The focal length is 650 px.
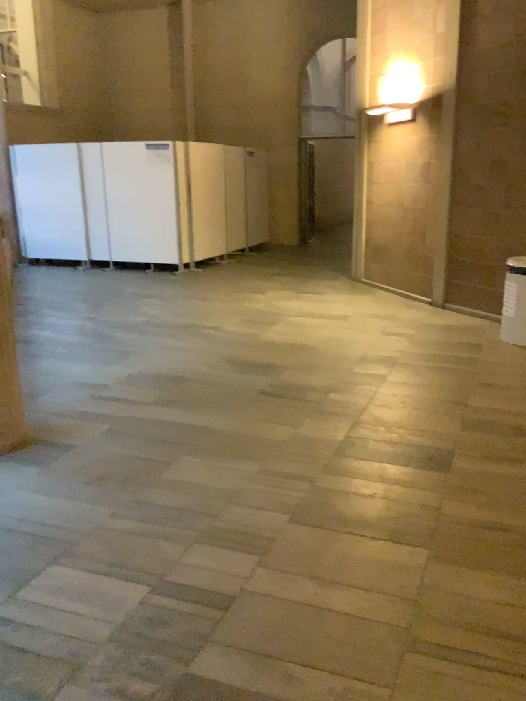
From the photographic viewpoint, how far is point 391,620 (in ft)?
7.14

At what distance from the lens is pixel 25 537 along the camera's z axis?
272 centimetres

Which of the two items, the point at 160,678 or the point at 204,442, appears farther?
the point at 204,442

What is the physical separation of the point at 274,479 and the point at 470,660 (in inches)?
54.2

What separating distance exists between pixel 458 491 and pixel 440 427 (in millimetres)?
810

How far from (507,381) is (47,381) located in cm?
326

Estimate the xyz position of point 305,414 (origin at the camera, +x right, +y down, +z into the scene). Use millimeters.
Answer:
(261, 398, 4027)

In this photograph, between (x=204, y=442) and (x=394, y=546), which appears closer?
(x=394, y=546)

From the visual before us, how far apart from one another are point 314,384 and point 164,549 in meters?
2.16

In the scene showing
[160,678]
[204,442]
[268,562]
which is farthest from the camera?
[204,442]

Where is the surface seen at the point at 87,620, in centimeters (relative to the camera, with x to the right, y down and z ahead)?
(-59, 90, 220)

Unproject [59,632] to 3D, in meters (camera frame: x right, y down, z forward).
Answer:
(-0.66, 0.92, 2.15)

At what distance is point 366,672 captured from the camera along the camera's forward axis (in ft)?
6.40

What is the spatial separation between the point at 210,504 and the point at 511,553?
1.29 meters

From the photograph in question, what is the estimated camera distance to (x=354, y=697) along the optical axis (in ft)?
6.10

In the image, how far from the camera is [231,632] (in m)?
2.13

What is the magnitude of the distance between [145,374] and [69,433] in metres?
1.08

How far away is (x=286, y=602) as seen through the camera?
7.48ft

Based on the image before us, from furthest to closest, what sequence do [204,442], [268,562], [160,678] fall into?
[204,442], [268,562], [160,678]

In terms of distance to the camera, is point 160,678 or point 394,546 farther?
point 394,546

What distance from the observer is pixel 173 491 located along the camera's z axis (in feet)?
10.1

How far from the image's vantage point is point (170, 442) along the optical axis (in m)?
3.64

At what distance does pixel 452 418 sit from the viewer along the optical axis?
156 inches
